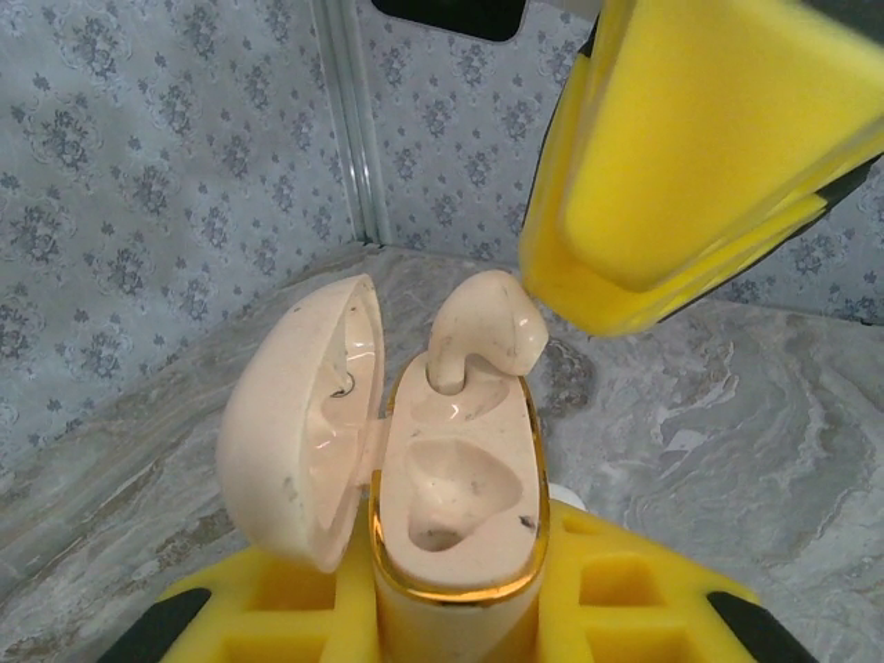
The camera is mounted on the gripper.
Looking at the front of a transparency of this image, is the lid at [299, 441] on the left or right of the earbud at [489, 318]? Left
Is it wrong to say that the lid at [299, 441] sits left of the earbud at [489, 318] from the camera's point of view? No
